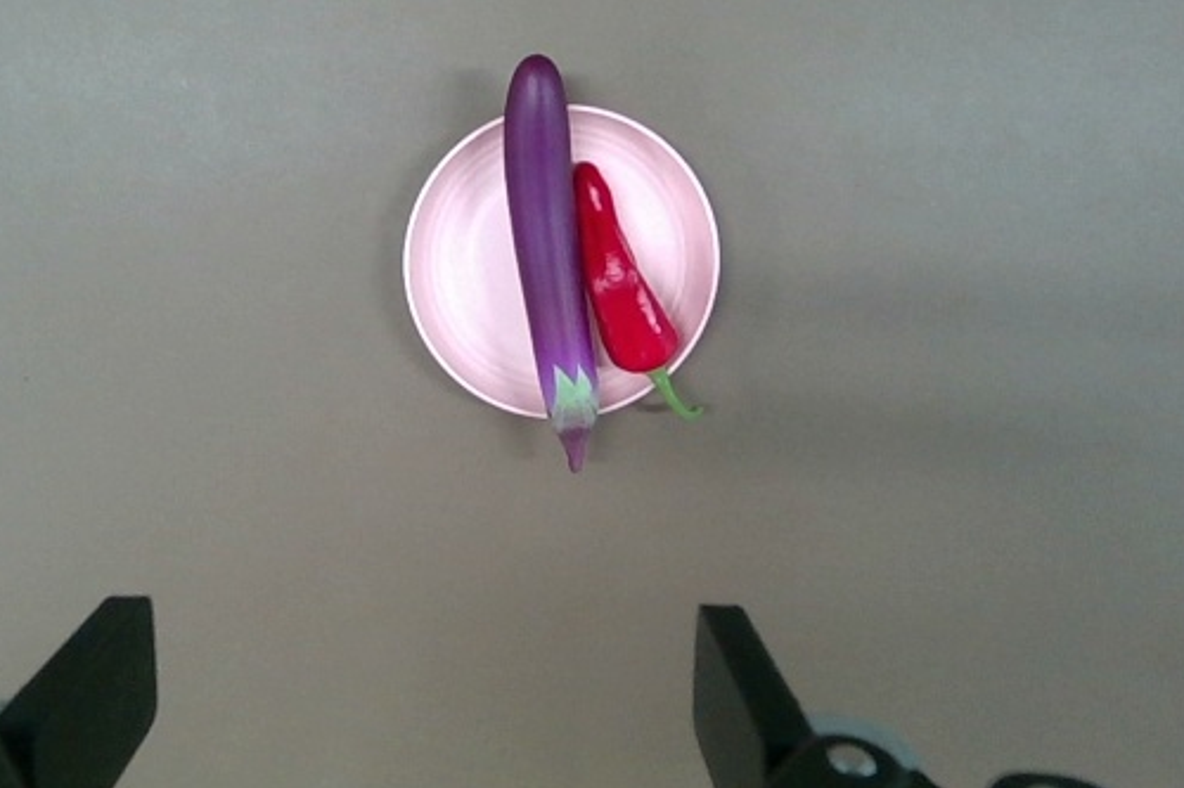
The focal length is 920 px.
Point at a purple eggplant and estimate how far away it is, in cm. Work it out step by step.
Location: (536, 121)
Endpoints: (527, 61), (573, 472)
Span in pixels = sqrt((573 - 527)^2 + (472 - 61)^2) = 414 px
Actual span ≈ 25.3 cm
Distance from the camera = focal length * actual span / span in pixels = 920 * 25.3 / 414 = 56.2 cm
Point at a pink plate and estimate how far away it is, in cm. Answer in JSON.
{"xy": [458, 254], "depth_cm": 58.8}
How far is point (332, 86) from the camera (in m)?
0.583
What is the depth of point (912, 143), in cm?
59.2
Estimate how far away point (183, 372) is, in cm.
61.0
